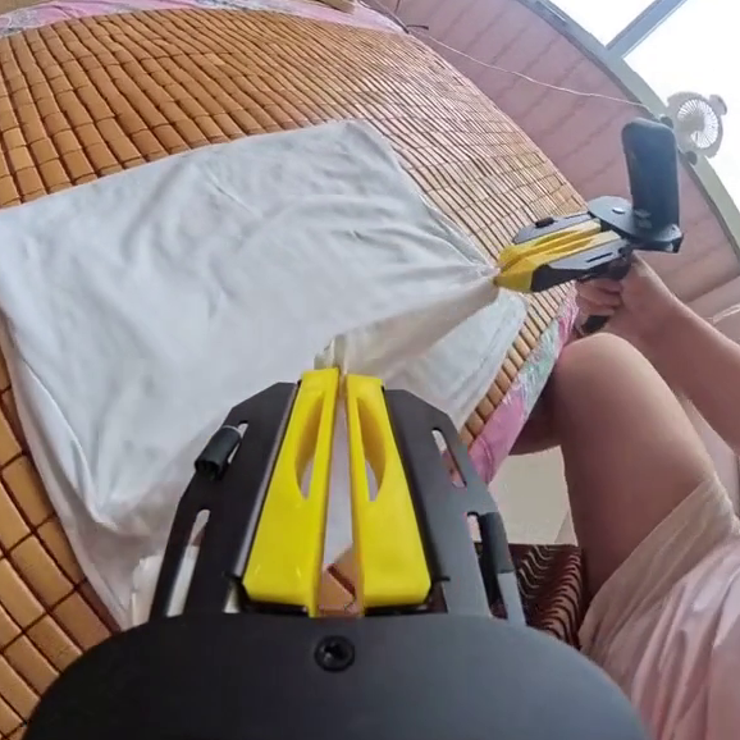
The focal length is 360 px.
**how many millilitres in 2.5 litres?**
2.5 litres is 2500 millilitres.

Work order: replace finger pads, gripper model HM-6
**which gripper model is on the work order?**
HM-6

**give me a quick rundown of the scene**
A white cloth is spread on an orange-brown mat made of small tiles, with grippers with yellow fingers pulling at its edge. A person with bare knees sits at the right, with one hand on the farther gripper. There's a bright window and a small fan in the upper right.

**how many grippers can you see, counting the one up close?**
There are two grippers in view.

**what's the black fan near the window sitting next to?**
The fan isn't black, it's white, and it's by the window ledge near the far gripper's handle.

**I'm trying to figure out if the spot at (409, 85) or the spot at (643, 496) is closer to the camera. Which? Format: JSON**
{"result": "spot at (643, 496)"}

